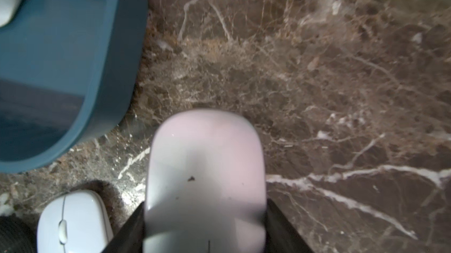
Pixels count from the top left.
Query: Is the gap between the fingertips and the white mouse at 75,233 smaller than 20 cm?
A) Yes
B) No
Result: A
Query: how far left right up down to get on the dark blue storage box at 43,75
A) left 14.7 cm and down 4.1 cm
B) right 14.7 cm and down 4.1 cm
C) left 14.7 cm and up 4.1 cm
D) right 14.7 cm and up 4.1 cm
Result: C
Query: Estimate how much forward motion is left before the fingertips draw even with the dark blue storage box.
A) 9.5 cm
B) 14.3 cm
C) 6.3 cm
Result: A
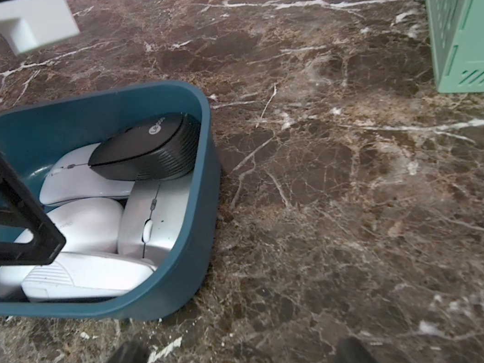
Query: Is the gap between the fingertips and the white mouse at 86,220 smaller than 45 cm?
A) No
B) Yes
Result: B
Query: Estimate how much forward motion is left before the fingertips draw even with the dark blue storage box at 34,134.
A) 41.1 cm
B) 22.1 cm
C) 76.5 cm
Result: B
